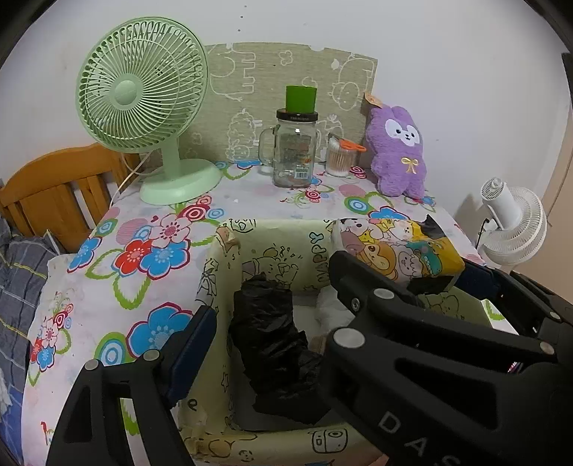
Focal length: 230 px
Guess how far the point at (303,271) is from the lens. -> About 198 millimetres.
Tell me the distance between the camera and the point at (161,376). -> 58 millimetres or so.
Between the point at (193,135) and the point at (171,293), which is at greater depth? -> That's the point at (193,135).
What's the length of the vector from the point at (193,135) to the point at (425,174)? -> Straight line: 532 millimetres.
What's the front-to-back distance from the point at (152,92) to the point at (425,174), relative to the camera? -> Roughly 211 millimetres farther from the camera.
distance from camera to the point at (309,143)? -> Maybe 379 millimetres.
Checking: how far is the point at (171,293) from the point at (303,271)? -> It comes to 153 millimetres.
